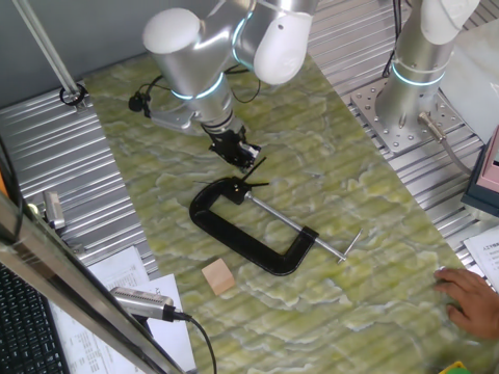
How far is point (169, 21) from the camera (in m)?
0.73
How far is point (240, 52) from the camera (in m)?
0.78
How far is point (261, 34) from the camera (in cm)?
74.8
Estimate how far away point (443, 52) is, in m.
1.04
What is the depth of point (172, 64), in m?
0.78
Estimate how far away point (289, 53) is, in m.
0.77
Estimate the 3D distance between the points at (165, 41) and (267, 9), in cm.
16.5
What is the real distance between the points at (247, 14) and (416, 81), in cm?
48.4
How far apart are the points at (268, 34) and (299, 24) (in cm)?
5.2
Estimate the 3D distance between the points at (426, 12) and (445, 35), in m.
0.09
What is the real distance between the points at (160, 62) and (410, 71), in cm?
57.0
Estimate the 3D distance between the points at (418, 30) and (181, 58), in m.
0.50
